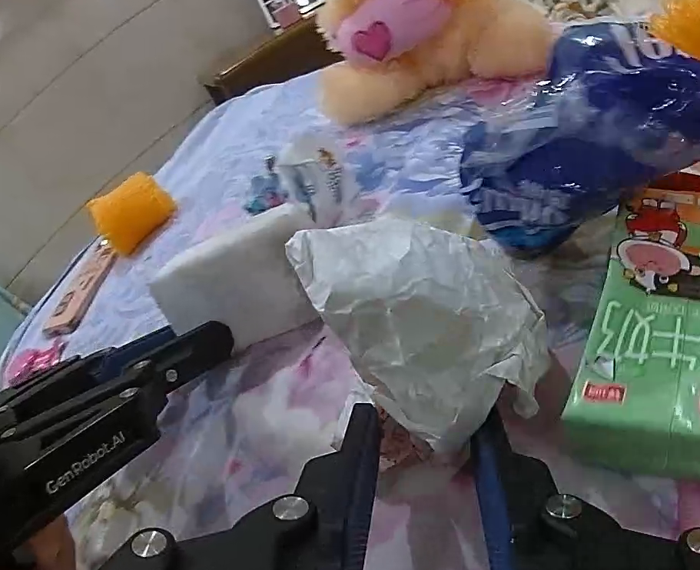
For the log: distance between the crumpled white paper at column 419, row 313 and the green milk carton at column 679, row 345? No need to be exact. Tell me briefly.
Just about 0.06 m.
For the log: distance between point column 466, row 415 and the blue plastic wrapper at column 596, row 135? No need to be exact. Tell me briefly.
Just about 0.07 m.
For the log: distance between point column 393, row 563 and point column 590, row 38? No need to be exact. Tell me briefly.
Just about 0.16 m.
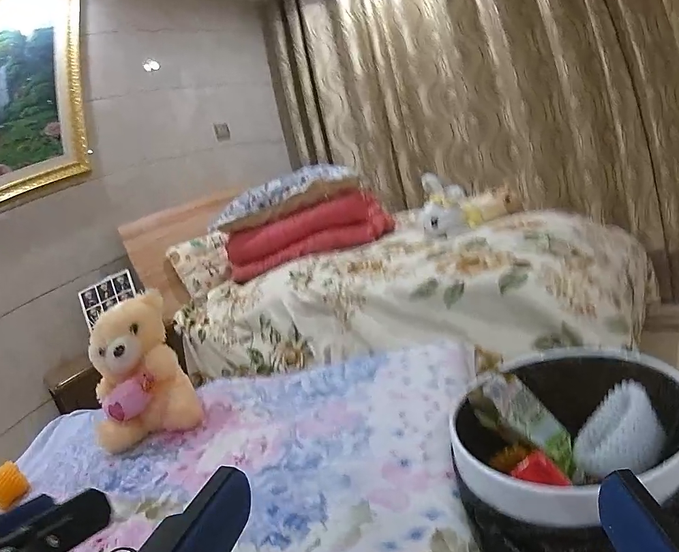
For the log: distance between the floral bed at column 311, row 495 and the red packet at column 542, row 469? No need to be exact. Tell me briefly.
Just about 0.19 m.
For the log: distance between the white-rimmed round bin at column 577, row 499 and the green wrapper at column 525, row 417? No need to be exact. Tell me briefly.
Just about 0.09 m.
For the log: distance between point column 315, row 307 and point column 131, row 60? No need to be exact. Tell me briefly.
Just about 1.71 m.
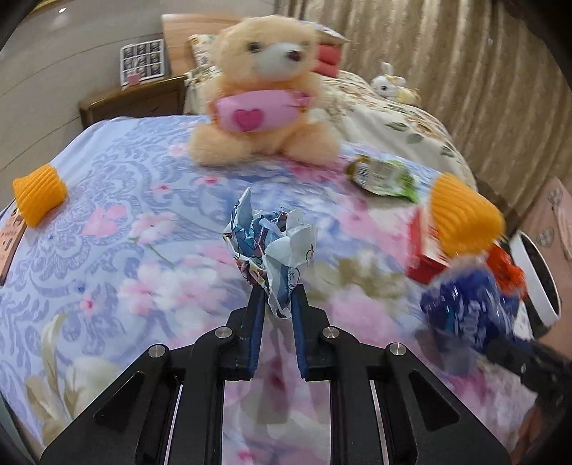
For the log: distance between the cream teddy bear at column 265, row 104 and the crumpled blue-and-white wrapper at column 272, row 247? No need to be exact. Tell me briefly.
Just about 0.17 m.
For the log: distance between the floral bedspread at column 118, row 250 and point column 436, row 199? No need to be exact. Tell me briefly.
Just about 0.29 m.
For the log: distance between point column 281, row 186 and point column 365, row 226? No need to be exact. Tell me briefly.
Just about 0.10 m.
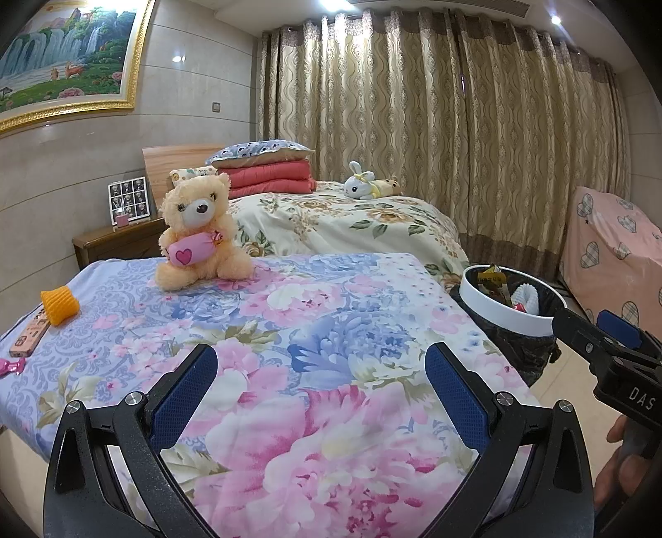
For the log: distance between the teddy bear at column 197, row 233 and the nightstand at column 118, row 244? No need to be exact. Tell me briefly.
Just about 0.94 m.
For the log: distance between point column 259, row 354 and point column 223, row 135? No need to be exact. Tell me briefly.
Just about 2.18 m.
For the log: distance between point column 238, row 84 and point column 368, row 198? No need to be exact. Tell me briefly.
Just about 1.80 m.
